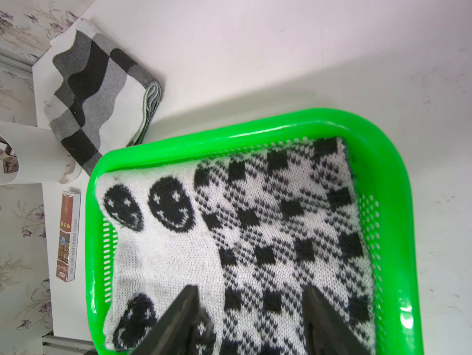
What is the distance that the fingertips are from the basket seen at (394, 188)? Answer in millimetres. about 122 mm
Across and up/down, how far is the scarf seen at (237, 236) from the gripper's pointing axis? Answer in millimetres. left by 8 mm, down by 46 mm
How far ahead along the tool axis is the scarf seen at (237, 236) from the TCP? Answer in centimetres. about 9.4 cm
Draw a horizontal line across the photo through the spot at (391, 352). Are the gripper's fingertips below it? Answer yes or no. no
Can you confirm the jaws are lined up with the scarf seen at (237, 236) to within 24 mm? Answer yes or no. no
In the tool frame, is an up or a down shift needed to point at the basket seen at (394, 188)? up
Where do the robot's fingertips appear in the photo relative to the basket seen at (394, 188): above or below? below
